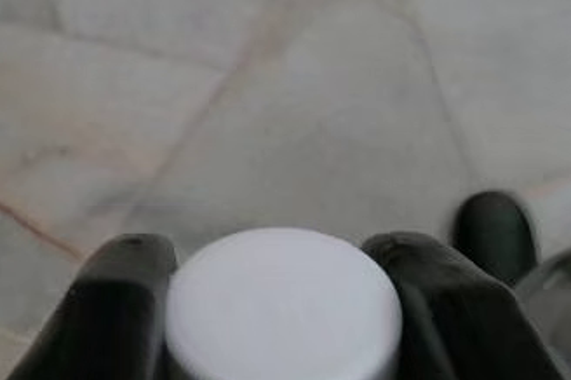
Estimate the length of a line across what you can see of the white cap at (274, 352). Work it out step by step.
True span ≈ 2.4 cm
Endpoints: (169, 352), (396, 352)
Apparent span = 396 − 169 = 227 px
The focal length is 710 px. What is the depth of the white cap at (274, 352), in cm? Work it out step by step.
Depth = focal length × true span / apparent span = 710 × 2.4 / 227 = 7.5 cm
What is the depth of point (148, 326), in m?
0.07
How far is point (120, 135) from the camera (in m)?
0.73
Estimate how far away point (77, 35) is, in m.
0.76
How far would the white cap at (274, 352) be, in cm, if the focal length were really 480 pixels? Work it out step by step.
Depth = focal length × true span / apparent span = 480 × 2.4 / 227 = 5.1 cm
